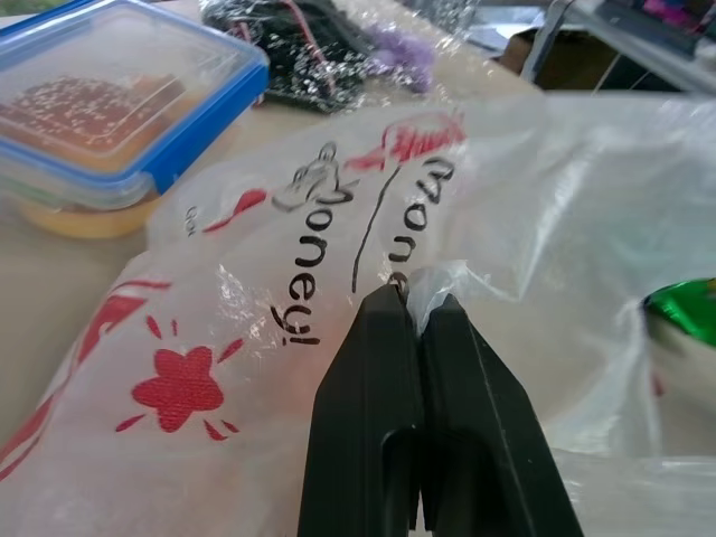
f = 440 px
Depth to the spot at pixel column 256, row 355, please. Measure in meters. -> 0.115 metres from the camera.
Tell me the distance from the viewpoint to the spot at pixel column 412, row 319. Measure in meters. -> That's 0.080 metres.
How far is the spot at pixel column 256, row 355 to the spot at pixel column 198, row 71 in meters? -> It's about 0.248 metres.
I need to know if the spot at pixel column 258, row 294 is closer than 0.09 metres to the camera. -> no
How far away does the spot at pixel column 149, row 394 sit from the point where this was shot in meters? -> Around 0.115 metres.
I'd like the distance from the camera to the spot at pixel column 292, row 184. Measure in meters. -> 0.151 metres from the camera.
